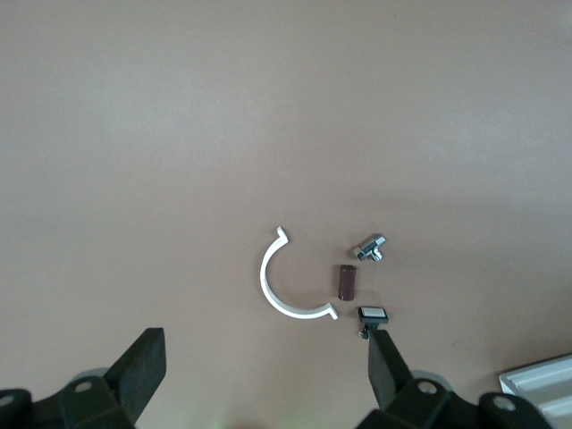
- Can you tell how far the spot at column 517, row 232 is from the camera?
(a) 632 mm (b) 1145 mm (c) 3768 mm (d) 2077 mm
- a
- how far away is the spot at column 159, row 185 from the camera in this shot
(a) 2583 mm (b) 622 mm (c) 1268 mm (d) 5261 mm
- b
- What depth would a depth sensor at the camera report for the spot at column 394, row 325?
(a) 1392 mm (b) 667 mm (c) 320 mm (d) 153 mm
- b
